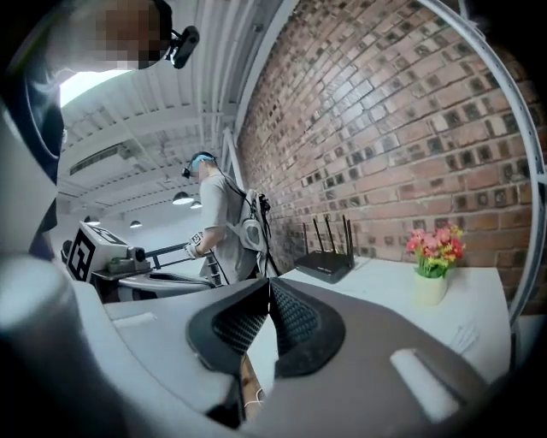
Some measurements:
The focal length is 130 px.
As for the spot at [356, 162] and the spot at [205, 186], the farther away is the spot at [205, 186].
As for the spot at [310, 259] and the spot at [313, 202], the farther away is the spot at [313, 202].
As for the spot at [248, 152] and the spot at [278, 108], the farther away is the spot at [248, 152].
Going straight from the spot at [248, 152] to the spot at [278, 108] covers 33 inches.
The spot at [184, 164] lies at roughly 109 inches from the camera.
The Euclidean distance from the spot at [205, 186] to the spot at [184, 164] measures 119 inches.
